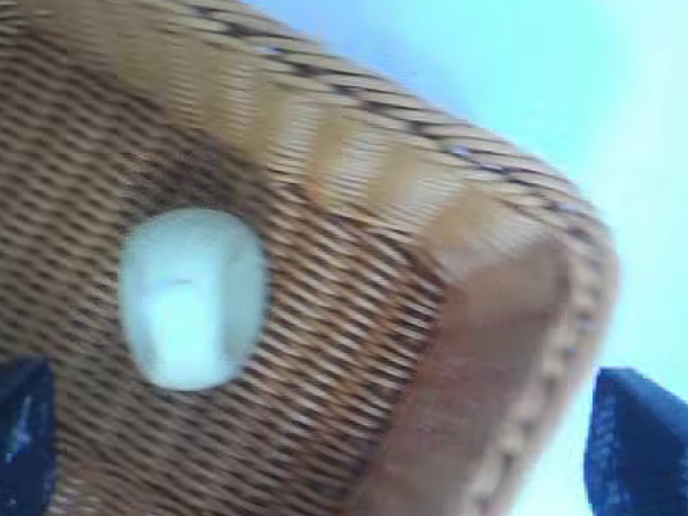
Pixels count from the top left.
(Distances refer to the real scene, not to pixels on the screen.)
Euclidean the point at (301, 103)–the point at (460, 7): 4.0 inches.
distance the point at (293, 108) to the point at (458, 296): 3.9 inches.
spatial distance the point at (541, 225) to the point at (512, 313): 1.5 inches.
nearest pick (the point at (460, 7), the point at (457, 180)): The point at (457, 180).
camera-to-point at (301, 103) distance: 9.6 inches.
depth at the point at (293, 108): 9.8 inches.
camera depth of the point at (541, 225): 8.9 inches.
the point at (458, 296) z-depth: 11.9 inches.
